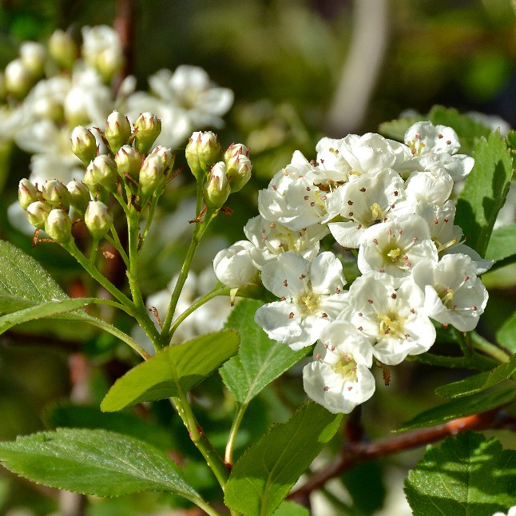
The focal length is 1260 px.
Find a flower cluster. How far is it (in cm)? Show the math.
Position in the image: (383, 244)
Edge pixels: (307, 393), (426, 122)
Apparent size = √((426 - 307)² + (393 - 122)²) = 296 px
Actual size ≈ 4.5 cm
Distance from the camera = focal length · actual size / apparent size = 1260 · 4.5 / 296 = 19.2 cm
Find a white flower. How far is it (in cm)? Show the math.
Position in the image: (301, 298)
Edge pixels: (278, 341), (327, 252)
Apparent size = √((327 - 278)² + (341 - 252)²) = 102 px
Actual size ≈ 1.6 cm
Distance from the camera = focal length · actual size / apparent size = 1260 · 1.6 / 102 = 19.8 cm
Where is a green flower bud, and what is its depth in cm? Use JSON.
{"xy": [202, 152], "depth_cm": 20.0}
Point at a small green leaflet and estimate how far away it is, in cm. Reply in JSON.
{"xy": [92, 462], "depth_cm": 19.5}
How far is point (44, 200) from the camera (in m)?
0.196
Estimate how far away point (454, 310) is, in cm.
19.1
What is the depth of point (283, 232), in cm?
20.2
